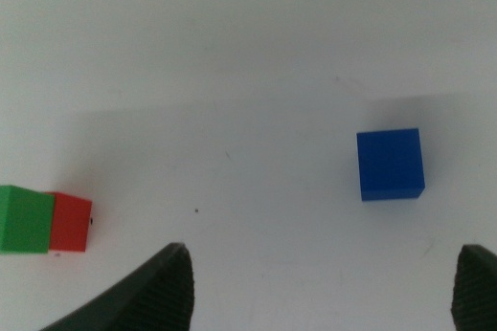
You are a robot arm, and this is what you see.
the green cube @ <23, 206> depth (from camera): 33.8 cm.
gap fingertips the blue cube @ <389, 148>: 23.5 cm.
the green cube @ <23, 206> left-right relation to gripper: Left.
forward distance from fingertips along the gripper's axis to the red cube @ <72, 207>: 24.7 cm.
